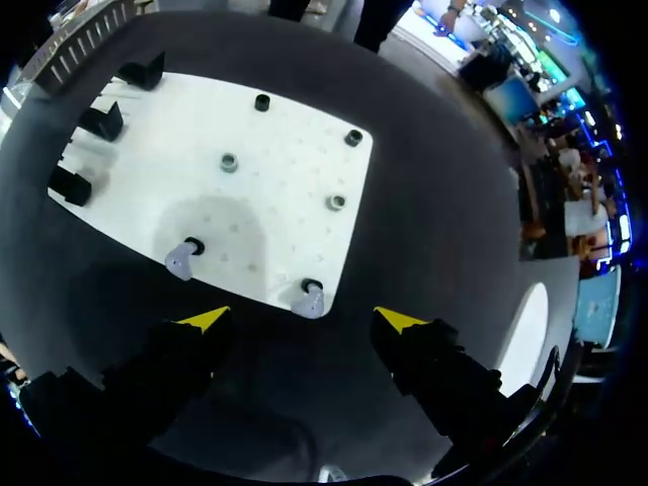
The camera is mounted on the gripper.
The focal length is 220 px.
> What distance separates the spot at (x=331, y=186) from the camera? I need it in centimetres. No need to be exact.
15
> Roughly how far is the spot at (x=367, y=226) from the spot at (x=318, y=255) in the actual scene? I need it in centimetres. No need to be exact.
5
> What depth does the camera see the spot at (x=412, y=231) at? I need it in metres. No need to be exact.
0.18
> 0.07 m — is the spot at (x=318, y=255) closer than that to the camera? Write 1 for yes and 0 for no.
0
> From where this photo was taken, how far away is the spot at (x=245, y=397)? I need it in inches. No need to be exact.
5
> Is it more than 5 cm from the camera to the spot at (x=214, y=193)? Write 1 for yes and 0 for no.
1
